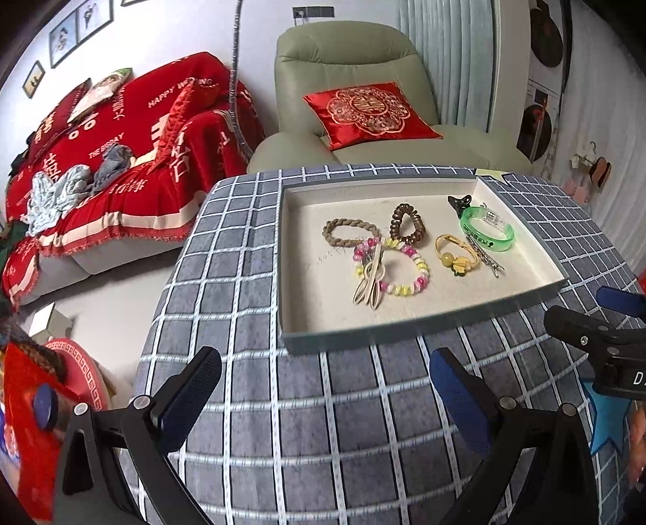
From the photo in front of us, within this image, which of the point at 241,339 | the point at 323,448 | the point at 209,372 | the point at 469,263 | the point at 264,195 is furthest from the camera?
the point at 264,195

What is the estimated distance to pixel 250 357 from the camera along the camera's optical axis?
18.5 centimetres

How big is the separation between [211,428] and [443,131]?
111.6cm

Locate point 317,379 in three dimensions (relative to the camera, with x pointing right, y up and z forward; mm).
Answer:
(-4, -85, 169)

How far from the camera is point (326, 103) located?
33.11 inches

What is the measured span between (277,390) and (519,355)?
204 millimetres

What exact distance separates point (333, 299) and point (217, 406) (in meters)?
0.132

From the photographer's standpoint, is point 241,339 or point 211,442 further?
point 241,339

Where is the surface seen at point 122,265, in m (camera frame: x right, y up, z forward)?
(-1.160, 0.003, 1.122)

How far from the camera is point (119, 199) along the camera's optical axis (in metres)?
0.731

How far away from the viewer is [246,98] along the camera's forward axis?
1.135m

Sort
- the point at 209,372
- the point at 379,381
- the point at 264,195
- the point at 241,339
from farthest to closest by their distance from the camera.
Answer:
the point at 264,195 → the point at 241,339 → the point at 379,381 → the point at 209,372

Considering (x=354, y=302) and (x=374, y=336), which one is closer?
(x=374, y=336)

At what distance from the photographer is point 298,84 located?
0.916 meters

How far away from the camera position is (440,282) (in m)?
0.219

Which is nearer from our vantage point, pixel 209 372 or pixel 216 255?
pixel 209 372

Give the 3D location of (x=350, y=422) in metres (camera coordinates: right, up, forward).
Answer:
(0.019, -0.107, 0.144)

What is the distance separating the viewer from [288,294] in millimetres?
210

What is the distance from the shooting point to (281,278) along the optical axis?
0.203 meters

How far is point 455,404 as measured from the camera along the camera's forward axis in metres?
0.075

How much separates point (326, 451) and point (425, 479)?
71 mm

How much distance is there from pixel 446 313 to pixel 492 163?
76.3 cm

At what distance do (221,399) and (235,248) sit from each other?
0.552 feet
